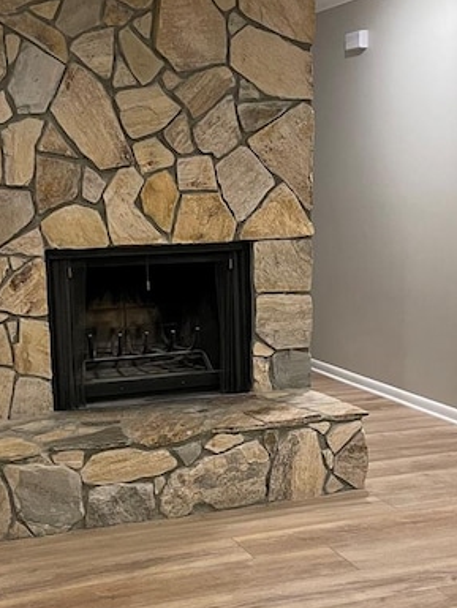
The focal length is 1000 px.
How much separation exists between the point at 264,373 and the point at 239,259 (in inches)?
20.0

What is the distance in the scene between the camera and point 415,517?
380cm

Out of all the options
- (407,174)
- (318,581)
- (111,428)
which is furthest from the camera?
(407,174)

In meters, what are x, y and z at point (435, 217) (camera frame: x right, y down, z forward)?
(1.06, -0.44, 5.17)

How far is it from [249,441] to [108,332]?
0.89 meters

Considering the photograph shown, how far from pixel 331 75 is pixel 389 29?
2.14 feet

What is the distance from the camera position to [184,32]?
157 inches

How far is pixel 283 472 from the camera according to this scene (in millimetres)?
3971

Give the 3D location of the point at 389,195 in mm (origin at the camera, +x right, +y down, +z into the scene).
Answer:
(879, -592, 5527)

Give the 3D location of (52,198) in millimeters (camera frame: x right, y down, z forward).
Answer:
(-680, -408, 3863)

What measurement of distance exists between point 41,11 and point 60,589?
2.12 m

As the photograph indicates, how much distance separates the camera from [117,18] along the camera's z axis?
3.89m

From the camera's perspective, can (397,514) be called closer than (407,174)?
Yes

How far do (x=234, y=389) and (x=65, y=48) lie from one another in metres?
1.56

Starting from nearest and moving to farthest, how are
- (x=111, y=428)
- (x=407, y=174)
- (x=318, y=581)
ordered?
(x=318, y=581) → (x=111, y=428) → (x=407, y=174)

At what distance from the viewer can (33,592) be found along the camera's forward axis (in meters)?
3.14

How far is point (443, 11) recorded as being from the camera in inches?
196

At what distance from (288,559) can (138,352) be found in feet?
4.40

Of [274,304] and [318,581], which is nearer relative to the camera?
[318,581]

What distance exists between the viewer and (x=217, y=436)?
12.6 ft

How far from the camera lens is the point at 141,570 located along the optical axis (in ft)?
10.8

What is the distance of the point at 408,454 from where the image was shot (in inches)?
182
